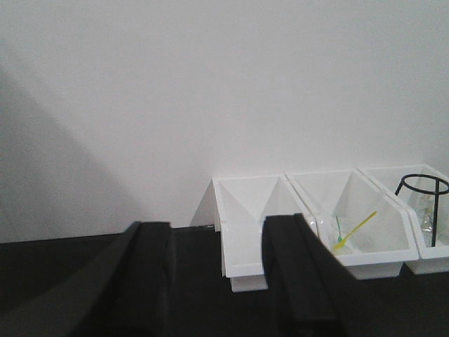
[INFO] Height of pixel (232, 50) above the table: 366 mm.
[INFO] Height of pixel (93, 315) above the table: 374 mm.
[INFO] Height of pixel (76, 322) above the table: 377 mm.
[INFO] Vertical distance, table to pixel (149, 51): 369 mm.
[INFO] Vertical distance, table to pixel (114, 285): 370 mm.
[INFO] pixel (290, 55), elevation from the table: 352 mm.
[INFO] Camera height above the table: 428 mm.
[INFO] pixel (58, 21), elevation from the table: 423 mm.
